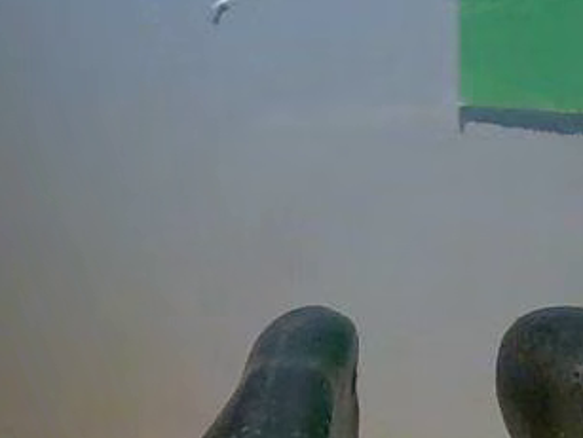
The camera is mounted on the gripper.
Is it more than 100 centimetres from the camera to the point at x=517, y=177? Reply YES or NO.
NO
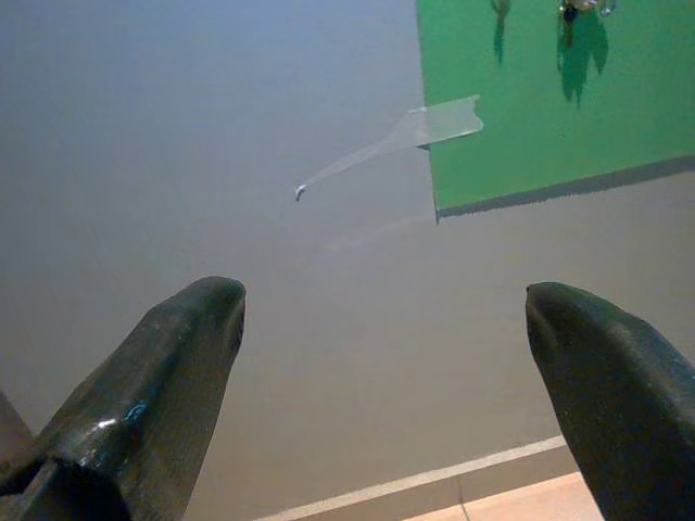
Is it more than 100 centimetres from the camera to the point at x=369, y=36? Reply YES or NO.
NO
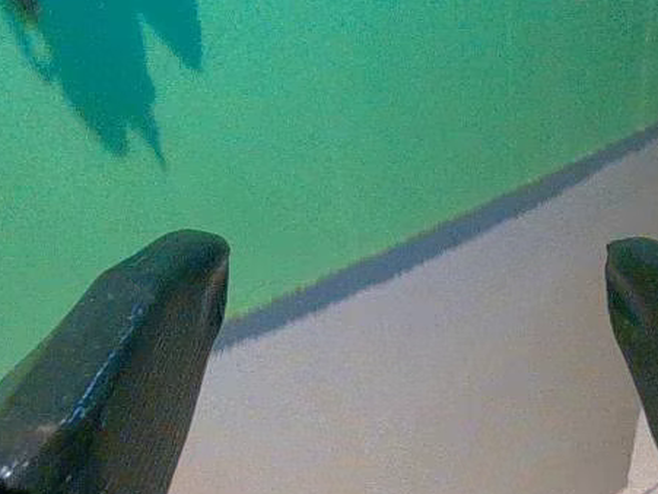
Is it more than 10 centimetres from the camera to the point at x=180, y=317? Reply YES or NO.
NO
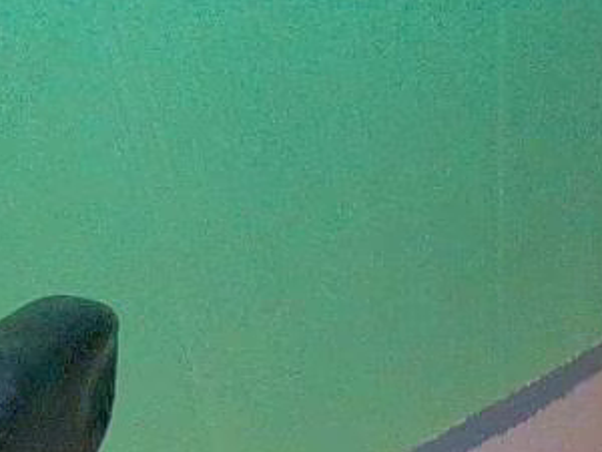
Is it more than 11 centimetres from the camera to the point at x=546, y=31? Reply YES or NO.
YES
